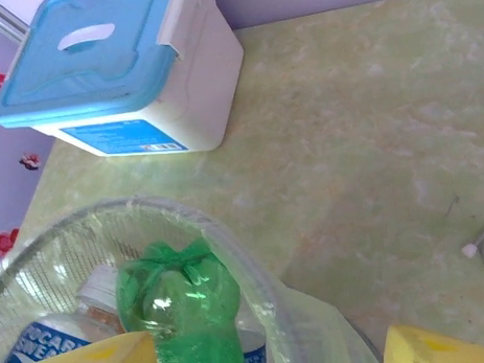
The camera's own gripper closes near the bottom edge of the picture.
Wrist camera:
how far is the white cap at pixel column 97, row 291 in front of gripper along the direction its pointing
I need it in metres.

0.114 m forward.

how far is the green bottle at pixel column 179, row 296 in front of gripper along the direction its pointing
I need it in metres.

0.088 m forward.

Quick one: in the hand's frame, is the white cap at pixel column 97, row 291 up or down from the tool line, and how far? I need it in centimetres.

The up/down move of the end effector in its own frame that lines it up with the white cap at pixel column 97, row 291 is 7.7 cm down.

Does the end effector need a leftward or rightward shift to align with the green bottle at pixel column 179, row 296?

That's left.

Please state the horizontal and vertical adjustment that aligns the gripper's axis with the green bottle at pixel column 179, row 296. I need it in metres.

The in-plane displacement from the gripper axis to the green bottle at pixel column 179, row 296 amounts to 0.042 m to the left and 0.058 m down.

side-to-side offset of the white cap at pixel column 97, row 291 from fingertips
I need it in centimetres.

For the white cap at pixel column 97, row 291: 9.5 cm to the left.

